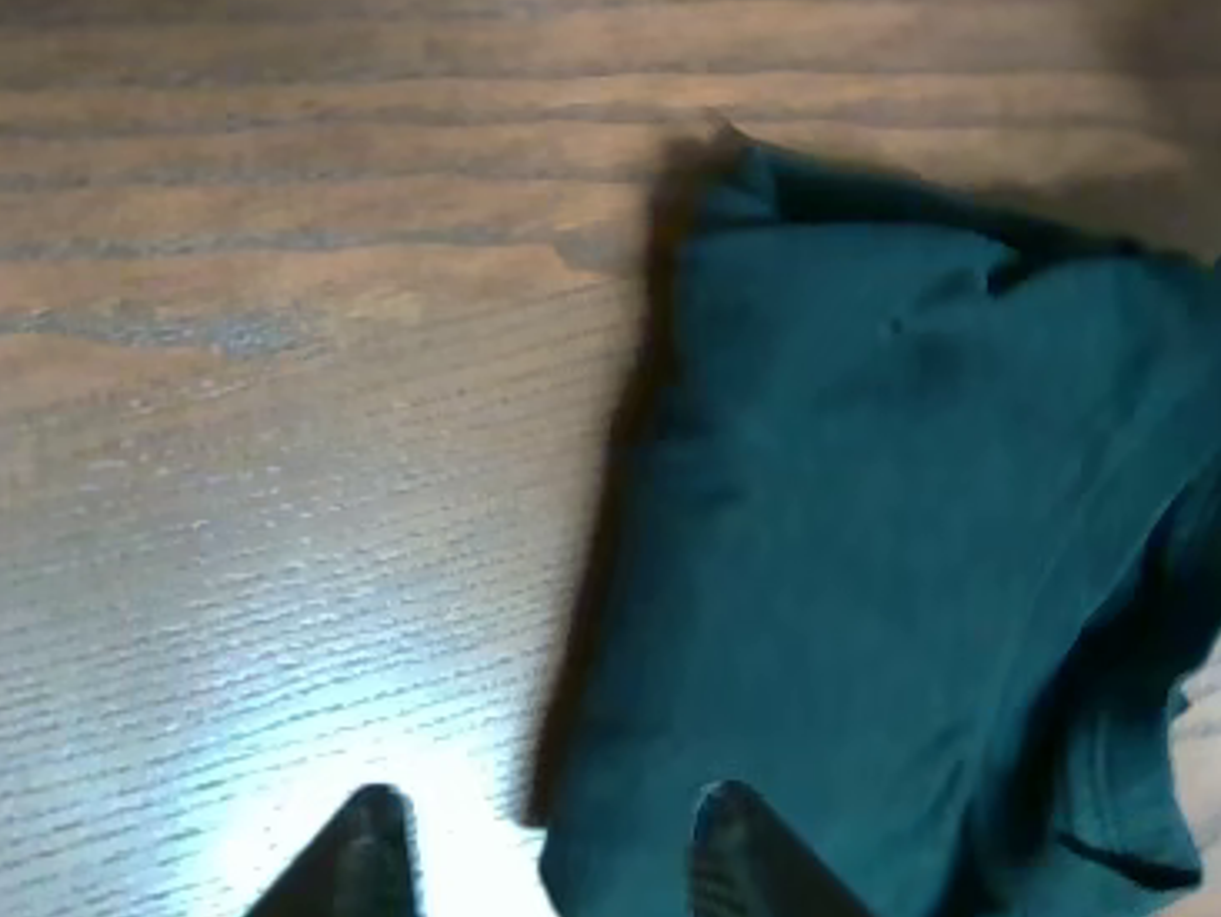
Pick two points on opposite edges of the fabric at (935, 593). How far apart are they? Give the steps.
Real size ≈ 14.6 cm
Edges: (618, 521), (1207, 656)
Size in the image = √((1207 − 618)² + (656 − 521)²) = 604 px
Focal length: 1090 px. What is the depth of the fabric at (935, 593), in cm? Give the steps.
Distance from the camera = focal length × real size / size in the image = 1090 × 14.6 / 604 = 26.3 cm
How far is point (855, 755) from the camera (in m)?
0.253
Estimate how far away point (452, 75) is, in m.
0.242
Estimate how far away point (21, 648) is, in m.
0.222
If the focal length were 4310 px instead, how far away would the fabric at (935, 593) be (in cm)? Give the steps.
Distance from the camera = focal length × real size / size in the image = 4310 × 14.6 / 604 = 104.2 cm
